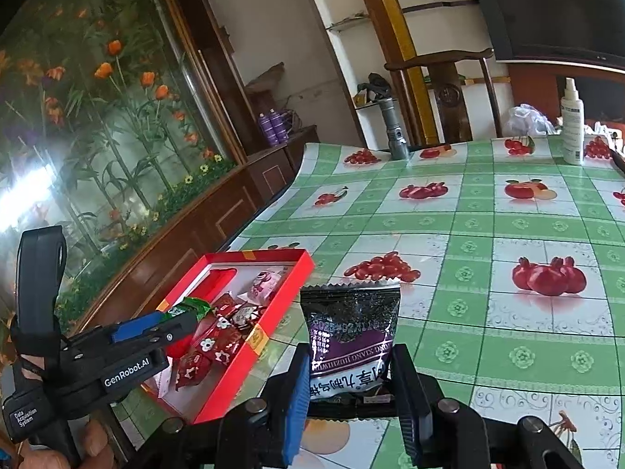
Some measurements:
- To slide the green packet at (193,308) until it touches the white spray bottle at (572,124), which way, right or left, must the green packet at (193,308) be pushed as seen in the image?
- Right.
- A rope from the camera is just long enough to reach the green packet at (193,308). Would it reach the dark purple-and-black snack packet at (353,330) too?
- Yes.
- In a pixel editor, which arrow, left or right, would you hold to drag a marker placed on the green packet at (193,308) over to the dark purple-and-black snack packet at (353,330)?
- Right.
- In a re-render with exponential distance fog, which would show weaker contrast, the white spray bottle at (572,124) or the green packet at (193,308)?
- The white spray bottle.
- In a left-to-right scan of the image, is the white spray bottle at (572,124) met before or after the midpoint?
- After.
- Is `depth(the white spray bottle at (572,124)) - depth(the dark purple-and-black snack packet at (353,330))` negative or positive?
- Positive.
